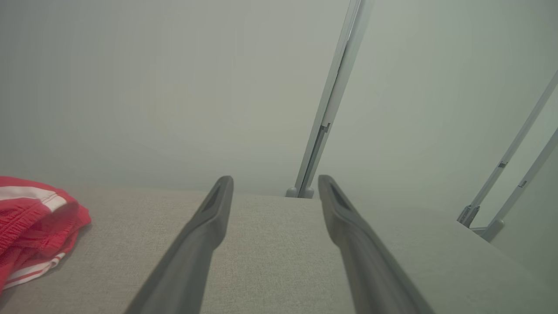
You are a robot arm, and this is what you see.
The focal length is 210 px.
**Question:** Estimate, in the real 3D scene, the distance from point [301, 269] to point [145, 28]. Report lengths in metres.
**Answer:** 0.623

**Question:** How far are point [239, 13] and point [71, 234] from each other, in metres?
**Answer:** 0.571

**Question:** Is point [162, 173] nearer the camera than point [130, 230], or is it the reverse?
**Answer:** point [130, 230]

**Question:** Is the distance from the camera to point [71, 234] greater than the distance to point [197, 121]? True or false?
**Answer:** false

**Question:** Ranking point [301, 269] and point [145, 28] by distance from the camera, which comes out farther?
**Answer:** point [145, 28]

